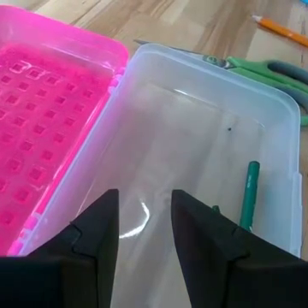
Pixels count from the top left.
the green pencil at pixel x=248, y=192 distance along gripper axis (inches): 3.3
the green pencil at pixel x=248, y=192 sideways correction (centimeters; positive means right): +8.1
